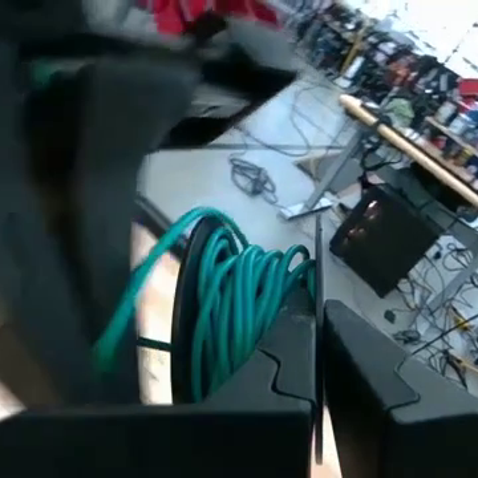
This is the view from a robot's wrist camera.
For alignment with the black spool at x=186, y=304, what lateral step should the arm take (centimetres)? Use signs: + is right.
Answer: -3.4
Sighting down the gripper, is the teal coil at x=247, y=280 within 4.1cm of that line? Reply YES or NO.
Answer: YES
How much farther forward along the gripper's pointing direction is the teal coil at x=247, y=280 than the fingertips (centimetres)?
Answer: 0.8
